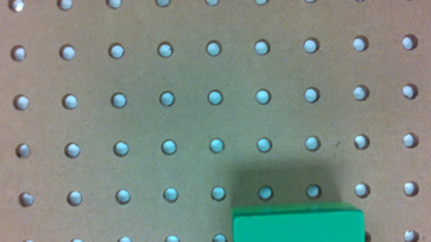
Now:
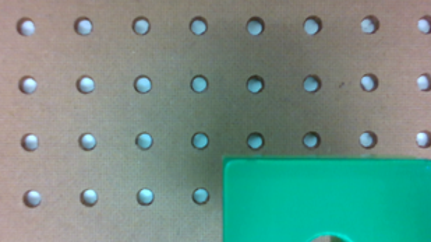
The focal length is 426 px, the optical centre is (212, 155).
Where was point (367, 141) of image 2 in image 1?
[362, 191]
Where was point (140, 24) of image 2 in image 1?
[165, 97]
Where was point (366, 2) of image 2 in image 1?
[357, 73]
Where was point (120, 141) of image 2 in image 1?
[150, 196]
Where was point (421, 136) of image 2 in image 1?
[408, 186]
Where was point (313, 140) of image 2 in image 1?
[314, 191]
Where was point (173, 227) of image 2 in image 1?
out of view
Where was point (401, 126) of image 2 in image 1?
[390, 178]
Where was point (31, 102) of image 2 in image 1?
[75, 165]
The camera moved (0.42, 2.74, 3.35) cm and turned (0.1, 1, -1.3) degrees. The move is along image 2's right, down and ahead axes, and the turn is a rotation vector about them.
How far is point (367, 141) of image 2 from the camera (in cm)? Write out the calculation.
Same point in image 1: (362, 191)
Lens distortion: small
With the camera's turn undone = (362, 191) rotated by (-0.1, -1, 1.3) degrees = (353, 195)
Parallax in y = 195 - 141 = 54 px
Pixels from centre = 195 - 155 = 40 px
Depth = (focal length * move down - pixels from centre * move ahead) / parallax = (426 * 2.74 - 40 * 3.35) / 54 = (1167.24 - 134) / 54 = 1033.24 / 54 = 19.1 cm
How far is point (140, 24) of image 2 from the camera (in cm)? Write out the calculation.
Same point in image 1: (165, 97)
Lens distortion: small
With the camera's turn undone = (165, 97) rotated by (-0.1, -1, 1.3) degrees = (159, 97)
Parallax in y = 97 - 24 = 73 px
Pixels from centre = 97 - 155 = -58 px
Depth = (focal length * move down - pixels from centre * move ahead) / parallax = (426 * 2.74 - (-58) * 3.35) / 73 = (1167.24 - (-194.3)) / 73 = 1361.54 / 73 = 18.7 cm
